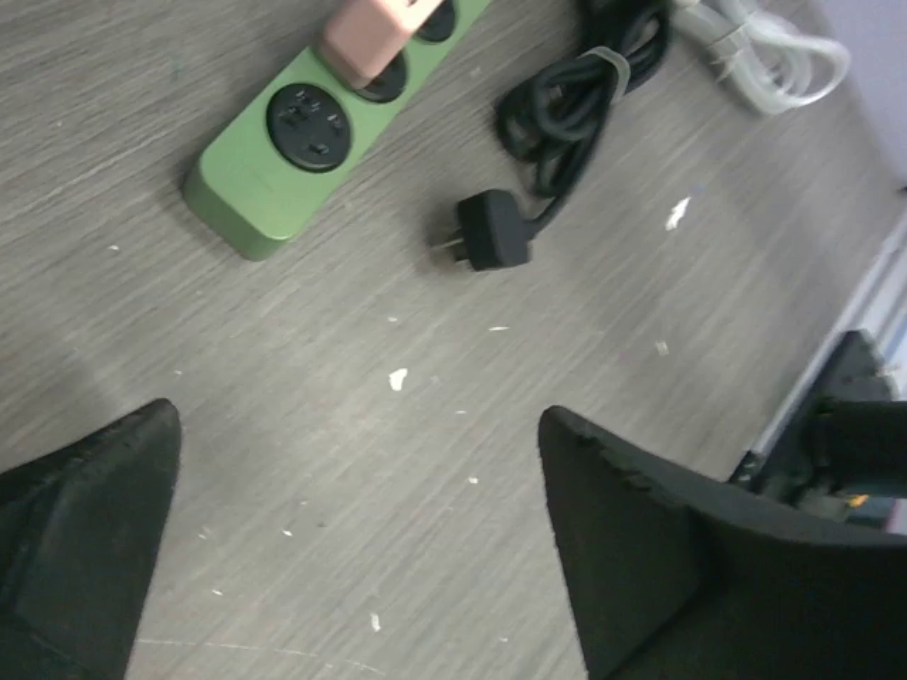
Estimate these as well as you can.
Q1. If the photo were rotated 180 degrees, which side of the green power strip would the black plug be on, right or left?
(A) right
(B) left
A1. B

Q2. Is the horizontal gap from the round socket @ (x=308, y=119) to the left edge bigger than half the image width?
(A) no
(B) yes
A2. A

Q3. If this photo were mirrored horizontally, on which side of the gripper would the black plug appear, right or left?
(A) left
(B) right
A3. A

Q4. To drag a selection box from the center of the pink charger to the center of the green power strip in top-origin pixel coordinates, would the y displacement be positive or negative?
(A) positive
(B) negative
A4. A

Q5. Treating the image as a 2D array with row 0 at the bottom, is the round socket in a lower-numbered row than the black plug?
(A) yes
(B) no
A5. B

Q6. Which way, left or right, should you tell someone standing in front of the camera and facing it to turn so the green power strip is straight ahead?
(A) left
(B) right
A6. B

